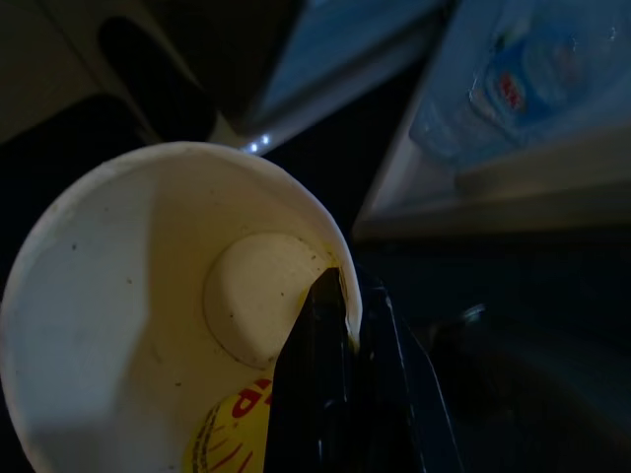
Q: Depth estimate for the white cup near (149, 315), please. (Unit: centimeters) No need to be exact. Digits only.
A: 13
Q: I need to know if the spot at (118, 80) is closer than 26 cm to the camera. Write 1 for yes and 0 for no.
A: 0
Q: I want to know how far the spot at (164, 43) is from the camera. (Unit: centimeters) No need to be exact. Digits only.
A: 56
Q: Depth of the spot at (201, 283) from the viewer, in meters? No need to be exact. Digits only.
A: 0.15
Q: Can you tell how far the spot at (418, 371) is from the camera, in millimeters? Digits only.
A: 69
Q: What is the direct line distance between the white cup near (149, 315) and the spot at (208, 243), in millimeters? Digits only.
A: 30
